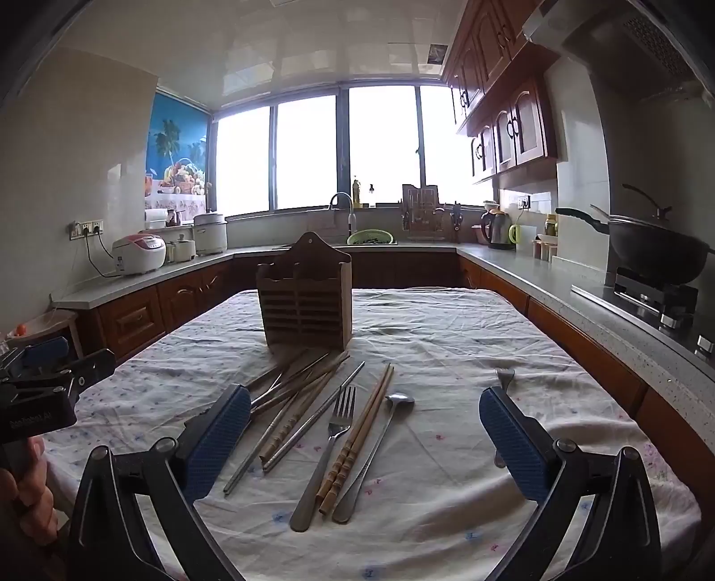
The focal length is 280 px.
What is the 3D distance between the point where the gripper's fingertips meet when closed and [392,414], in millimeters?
171

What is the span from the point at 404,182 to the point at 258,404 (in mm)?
2228

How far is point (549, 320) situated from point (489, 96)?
1.31 m

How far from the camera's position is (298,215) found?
212.8cm

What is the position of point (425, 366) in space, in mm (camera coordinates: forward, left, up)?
(380, -88, -85)

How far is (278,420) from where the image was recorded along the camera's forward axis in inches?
10.65

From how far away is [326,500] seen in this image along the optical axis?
17.1 cm

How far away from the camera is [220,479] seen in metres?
0.18

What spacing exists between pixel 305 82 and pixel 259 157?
85.3cm

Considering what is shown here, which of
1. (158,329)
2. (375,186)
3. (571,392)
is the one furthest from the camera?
(375,186)

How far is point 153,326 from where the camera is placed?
100.8 cm

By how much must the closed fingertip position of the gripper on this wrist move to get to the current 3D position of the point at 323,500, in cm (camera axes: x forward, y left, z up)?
(4.3, 3.2, -11.2)

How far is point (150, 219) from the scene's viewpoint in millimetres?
1425

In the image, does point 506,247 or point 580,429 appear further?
point 506,247

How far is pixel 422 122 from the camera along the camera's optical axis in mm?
1950

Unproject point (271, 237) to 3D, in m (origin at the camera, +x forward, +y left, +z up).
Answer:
(2.210, 0.780, 0.591)

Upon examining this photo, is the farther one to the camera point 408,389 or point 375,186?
point 375,186

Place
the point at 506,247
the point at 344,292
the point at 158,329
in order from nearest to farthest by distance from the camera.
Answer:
the point at 344,292
the point at 158,329
the point at 506,247

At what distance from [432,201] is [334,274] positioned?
5.279 ft

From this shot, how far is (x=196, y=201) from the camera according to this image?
2.09 metres

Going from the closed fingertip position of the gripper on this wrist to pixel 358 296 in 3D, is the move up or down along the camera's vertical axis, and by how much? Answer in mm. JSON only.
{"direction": "up", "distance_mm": 65}

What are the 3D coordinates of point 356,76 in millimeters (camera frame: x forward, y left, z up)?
(1786, 62, 2022)

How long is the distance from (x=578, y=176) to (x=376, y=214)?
152.8cm

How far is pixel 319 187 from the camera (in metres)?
2.24

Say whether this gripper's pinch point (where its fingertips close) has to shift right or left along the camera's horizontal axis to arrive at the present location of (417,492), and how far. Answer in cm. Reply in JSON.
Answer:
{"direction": "right", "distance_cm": 4.2}

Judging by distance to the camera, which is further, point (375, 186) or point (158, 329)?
point (375, 186)

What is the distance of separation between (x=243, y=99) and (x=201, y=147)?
633 mm
